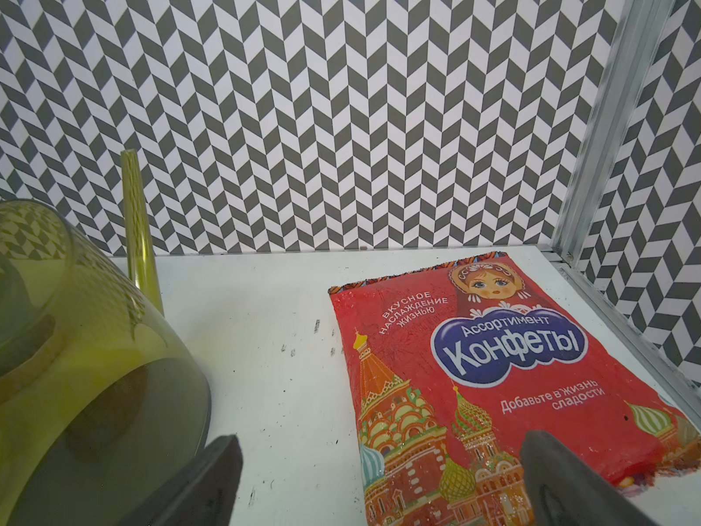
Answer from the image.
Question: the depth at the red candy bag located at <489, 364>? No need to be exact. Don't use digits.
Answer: Eight inches

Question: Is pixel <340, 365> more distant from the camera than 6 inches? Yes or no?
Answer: Yes

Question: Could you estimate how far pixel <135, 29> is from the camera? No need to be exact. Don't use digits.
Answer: Fifteen inches

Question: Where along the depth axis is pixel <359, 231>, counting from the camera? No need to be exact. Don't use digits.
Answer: Eighteen inches

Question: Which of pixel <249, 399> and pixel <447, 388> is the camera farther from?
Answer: Pixel <249, 399>

